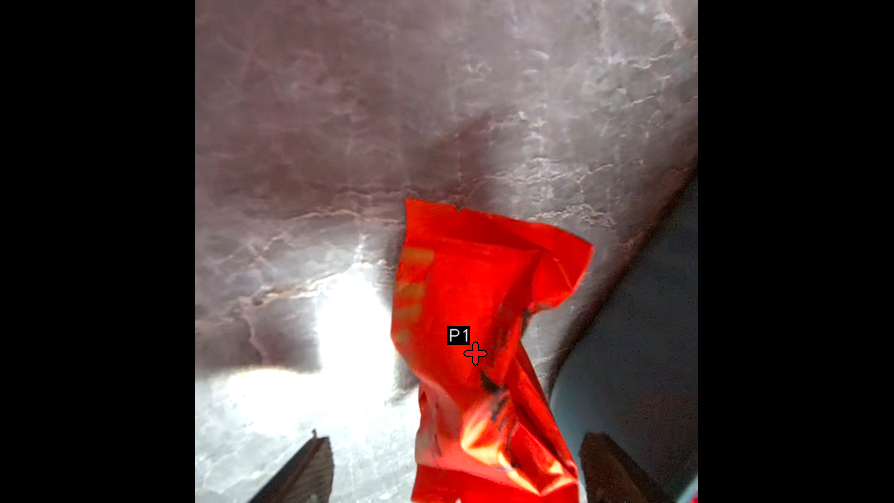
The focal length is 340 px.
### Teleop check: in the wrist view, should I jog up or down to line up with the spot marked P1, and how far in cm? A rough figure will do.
Up by 3 centimetres

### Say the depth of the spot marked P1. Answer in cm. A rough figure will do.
8 centimetres

